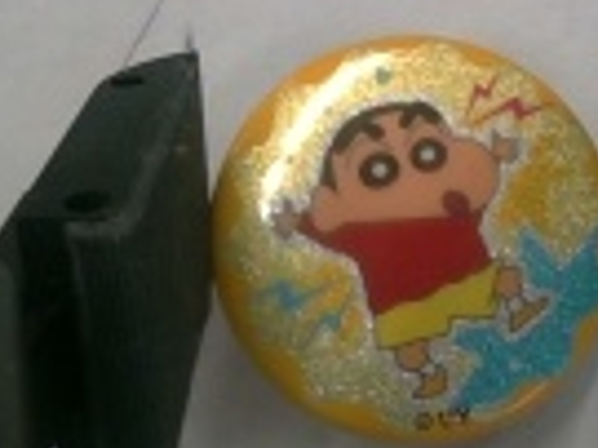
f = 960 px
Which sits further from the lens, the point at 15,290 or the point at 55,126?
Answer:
point at 55,126
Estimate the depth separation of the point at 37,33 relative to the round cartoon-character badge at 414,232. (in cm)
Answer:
3.2
